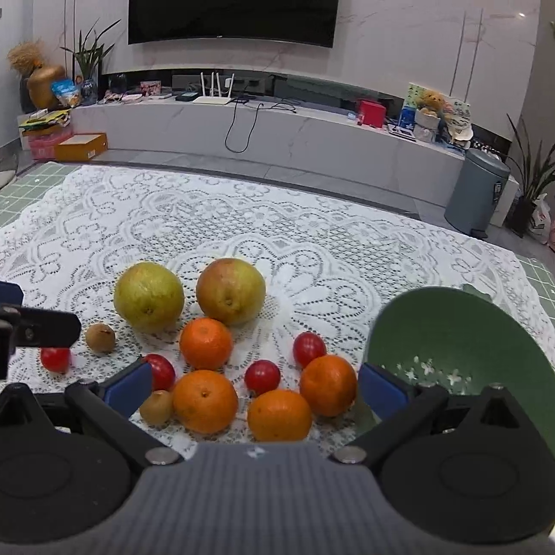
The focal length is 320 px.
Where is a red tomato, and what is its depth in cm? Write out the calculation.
Location: (308, 347)
Edges: (293, 356), (321, 339)
Span in the image = √((321 - 293)² + (356 - 339)²) = 33 px
True span ≈ 2.8 cm
Depth = focal length · true span / span in the image = 320 · 2.8 / 33 = 27.2 cm
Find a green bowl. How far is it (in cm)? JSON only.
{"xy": [445, 336], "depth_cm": 26.3}
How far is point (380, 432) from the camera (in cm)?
6.5
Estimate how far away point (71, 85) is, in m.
1.64
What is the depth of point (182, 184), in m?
0.53
